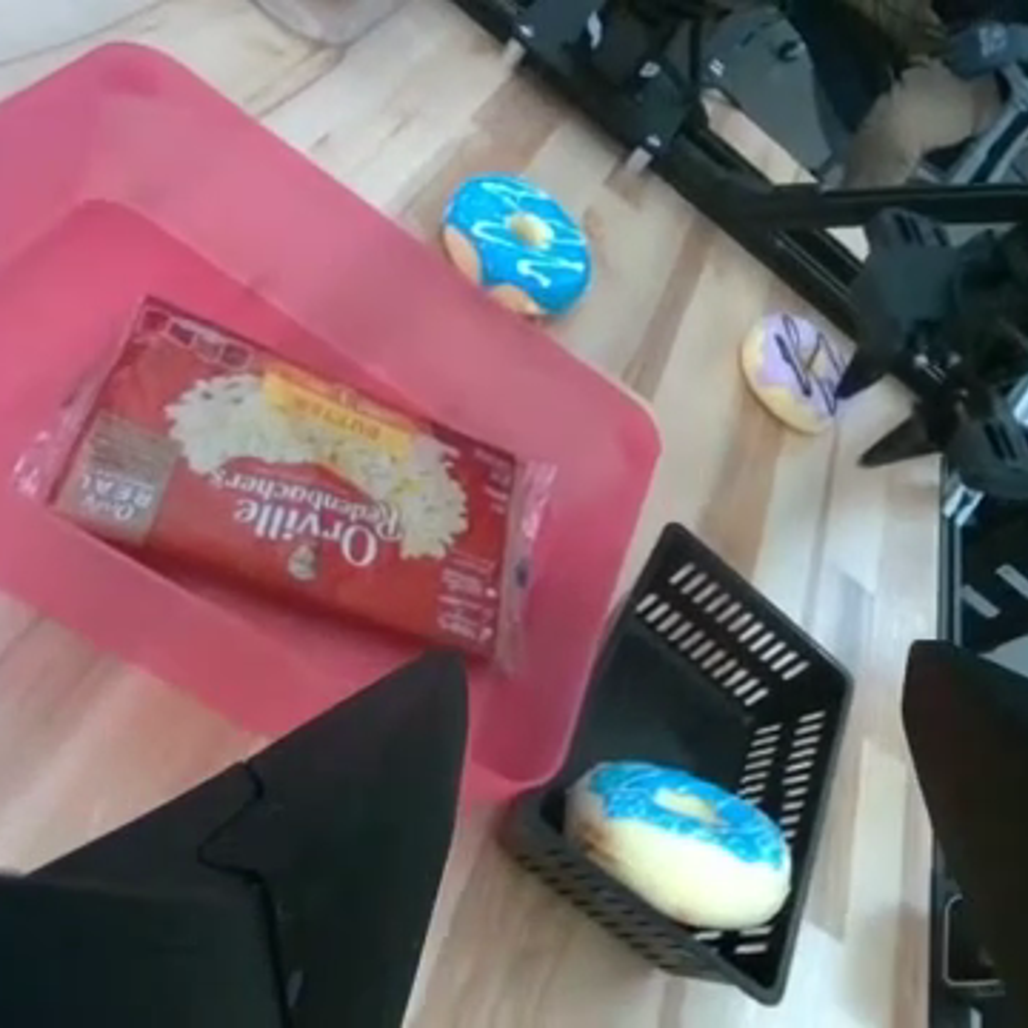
[request] Let me know the length of the red popcorn packet.
[reply] Somewhere around 177 mm.
[request] Depth to the red popcorn packet, please.
[reply] Somewhere near 327 mm.
